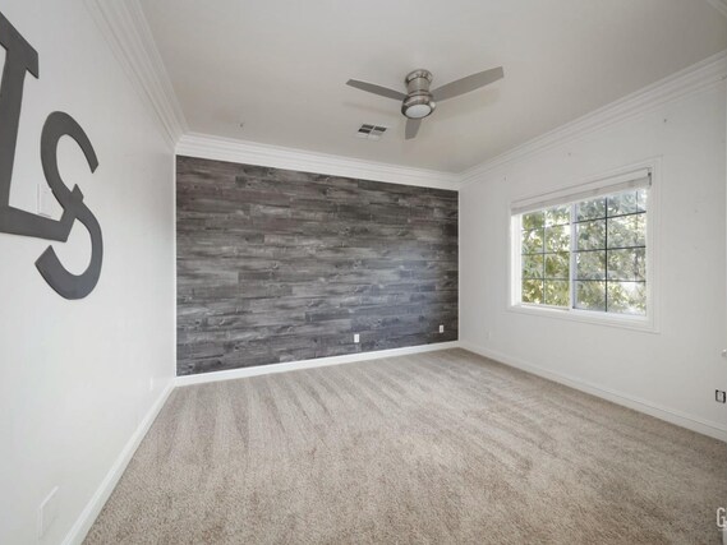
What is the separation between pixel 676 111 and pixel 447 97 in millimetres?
1911

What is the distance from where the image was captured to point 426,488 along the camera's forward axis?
1.73m

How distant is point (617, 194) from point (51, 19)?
13.4 feet

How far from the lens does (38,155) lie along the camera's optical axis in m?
1.11

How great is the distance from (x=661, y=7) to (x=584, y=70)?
1.78ft

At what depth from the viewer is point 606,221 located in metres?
3.00

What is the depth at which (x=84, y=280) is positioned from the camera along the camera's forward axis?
1.41 m

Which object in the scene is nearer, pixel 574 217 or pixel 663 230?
pixel 663 230

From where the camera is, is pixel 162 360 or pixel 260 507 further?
pixel 162 360

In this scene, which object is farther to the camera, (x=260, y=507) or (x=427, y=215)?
(x=427, y=215)

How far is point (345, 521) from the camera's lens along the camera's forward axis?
1497mm

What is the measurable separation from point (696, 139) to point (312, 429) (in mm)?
3742

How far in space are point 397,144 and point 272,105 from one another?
1537 mm

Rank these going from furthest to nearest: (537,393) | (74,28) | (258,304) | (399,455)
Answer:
(258,304), (537,393), (399,455), (74,28)

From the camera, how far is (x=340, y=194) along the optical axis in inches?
159

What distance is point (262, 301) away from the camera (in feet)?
11.9

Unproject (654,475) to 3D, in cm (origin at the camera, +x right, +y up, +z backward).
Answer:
(178, -124, -184)

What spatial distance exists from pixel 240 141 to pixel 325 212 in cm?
129

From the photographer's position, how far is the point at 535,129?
10.6 feet

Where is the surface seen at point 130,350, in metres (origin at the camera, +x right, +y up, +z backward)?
(-1.61, -0.54, -2.00)

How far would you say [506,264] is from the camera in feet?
12.9

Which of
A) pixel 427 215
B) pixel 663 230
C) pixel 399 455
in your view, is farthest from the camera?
pixel 427 215

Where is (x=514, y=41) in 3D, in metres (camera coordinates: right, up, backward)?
(1.01, 1.56, -2.01)
